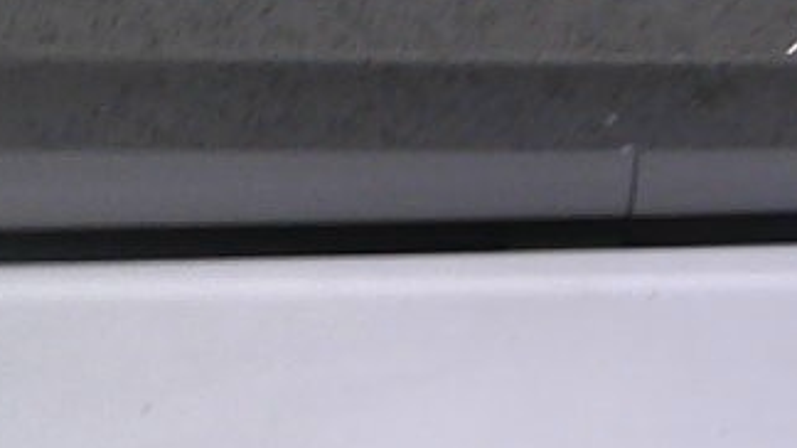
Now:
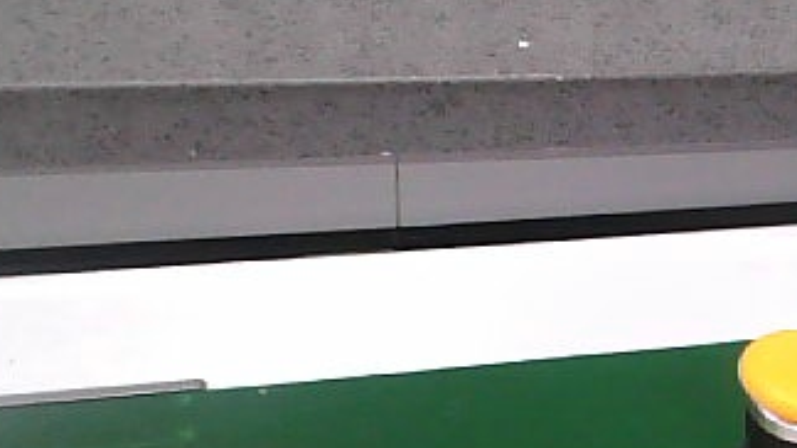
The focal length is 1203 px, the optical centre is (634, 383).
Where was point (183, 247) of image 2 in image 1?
[360, 232]
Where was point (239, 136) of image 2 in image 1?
[437, 124]
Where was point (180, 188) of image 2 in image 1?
[359, 172]
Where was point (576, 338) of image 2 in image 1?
out of view
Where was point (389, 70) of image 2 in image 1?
[646, 44]
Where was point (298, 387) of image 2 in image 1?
out of view
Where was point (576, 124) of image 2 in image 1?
out of view
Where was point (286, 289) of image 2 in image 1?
[486, 308]
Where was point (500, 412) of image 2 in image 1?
out of view
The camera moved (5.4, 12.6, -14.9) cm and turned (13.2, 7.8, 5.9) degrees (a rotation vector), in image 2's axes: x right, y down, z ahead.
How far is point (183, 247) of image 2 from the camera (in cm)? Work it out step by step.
Match in image 1: (360, 232)
Lens distortion: small
With the camera's turn undone = (360, 232) rotated by (-13.2, -7.8, -5.9) degrees = (180, 549)
Disparity in y = 549 - 247 = 302 px
Pixels from centre = 549 - 383 = 166 px
Depth = (focal length · move down - pixels from centre · move ahead) / disparity = (1203 · 12.6 - 166 · (-14.9)) / 302 = (15157.8 - (-2473.4)) / 302 = 17631.2 / 302 = 58.4 cm
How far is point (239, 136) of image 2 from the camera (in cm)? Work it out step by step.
Match in image 1: (437, 124)
Lens distortion: small
With the camera's turn undone = (437, 124) rotated by (-13.2, -7.8, -5.9) degrees = (258, 431)
Disparity in y = 431 - 136 = 295 px
Pixels from centre = 431 - 383 = 48 px
Depth = (focal length · move down - pixels from centre · move ahead) / disparity = (1203 · 12.6 - 48 · (-14.9)) / 295 = (15157.8 - (-715.2)) / 295 = 15873 / 295 = 53.8 cm
